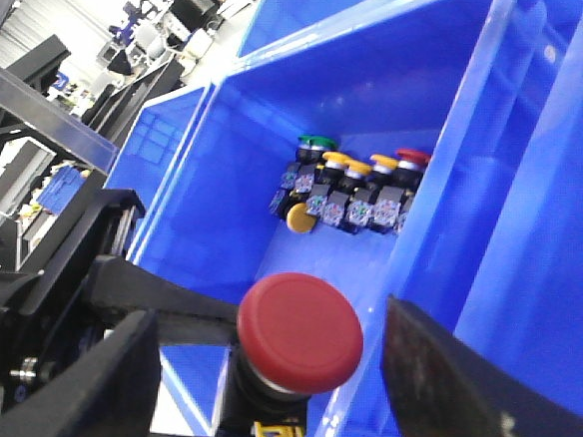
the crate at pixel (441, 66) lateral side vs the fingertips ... Right
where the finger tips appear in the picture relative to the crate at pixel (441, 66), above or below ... Below
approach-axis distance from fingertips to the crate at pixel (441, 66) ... 300 millimetres
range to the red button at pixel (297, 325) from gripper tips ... 25 millimetres
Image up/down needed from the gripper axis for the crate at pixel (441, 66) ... Up
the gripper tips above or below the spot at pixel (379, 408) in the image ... Above
